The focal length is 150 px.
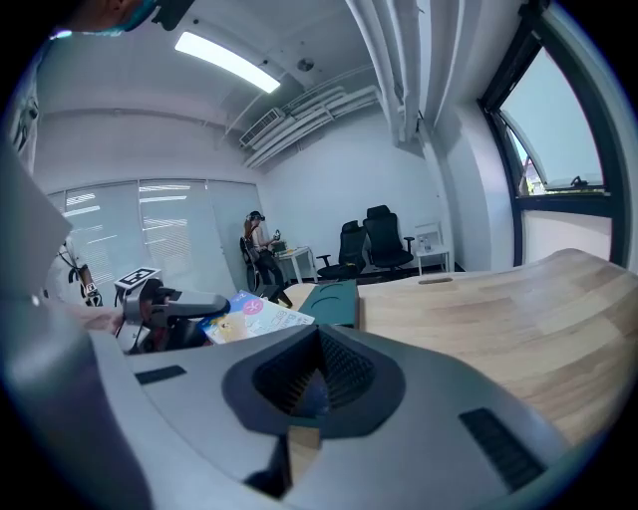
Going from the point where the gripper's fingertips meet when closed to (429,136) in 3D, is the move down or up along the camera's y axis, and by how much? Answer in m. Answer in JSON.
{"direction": "up", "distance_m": 1.402}

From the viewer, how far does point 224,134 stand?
1.97m

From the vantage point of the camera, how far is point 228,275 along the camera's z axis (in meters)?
2.36

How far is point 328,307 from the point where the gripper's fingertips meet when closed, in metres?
0.27

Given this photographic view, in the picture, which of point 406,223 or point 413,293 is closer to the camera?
point 413,293

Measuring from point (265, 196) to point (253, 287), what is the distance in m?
2.08

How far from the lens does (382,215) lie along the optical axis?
2.15 metres

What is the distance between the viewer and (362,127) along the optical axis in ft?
6.69

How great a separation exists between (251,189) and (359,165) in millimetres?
2273

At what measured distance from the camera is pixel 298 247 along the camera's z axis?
3.10m

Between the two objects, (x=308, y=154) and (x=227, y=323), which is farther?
(x=308, y=154)

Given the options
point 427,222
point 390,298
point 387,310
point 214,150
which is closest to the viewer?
point 387,310

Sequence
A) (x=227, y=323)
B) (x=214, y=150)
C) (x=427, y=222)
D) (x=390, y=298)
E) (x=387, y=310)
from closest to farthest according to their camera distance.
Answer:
1. (x=227, y=323)
2. (x=387, y=310)
3. (x=390, y=298)
4. (x=427, y=222)
5. (x=214, y=150)

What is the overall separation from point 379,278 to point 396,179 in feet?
5.14

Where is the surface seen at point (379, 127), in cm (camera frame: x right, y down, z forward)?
(96.2, -198.7, 192.1)

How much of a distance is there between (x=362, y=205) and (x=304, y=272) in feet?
5.88

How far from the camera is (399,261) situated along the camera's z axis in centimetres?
171.5

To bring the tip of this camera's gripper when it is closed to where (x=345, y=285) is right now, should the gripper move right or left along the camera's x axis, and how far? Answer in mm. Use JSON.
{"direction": "right", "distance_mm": 91}

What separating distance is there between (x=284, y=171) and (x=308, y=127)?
1.04 metres

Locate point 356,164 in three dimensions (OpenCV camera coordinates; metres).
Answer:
(0.609, -1.430, 2.243)

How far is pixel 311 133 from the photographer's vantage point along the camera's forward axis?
2.48 meters

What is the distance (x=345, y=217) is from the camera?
99.03 inches

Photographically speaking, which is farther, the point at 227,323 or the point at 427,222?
the point at 427,222

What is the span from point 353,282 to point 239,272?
2607 mm

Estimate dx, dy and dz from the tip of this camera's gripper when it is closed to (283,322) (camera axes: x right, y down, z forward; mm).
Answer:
(-36, 32, 61)

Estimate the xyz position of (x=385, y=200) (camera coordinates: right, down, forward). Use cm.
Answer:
(102.3, -79.1, 216.3)

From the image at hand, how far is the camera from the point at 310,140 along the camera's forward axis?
2.52 metres
